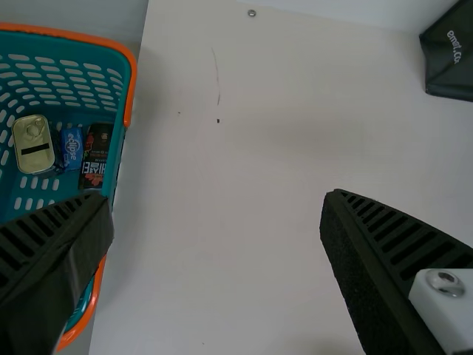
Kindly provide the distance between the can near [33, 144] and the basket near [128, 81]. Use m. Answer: 0.240 metres.
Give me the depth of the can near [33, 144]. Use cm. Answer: 47.1 centimetres.
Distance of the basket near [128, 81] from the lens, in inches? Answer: 14.0 inches.
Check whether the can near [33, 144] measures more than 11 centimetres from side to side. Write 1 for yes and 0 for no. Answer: 0
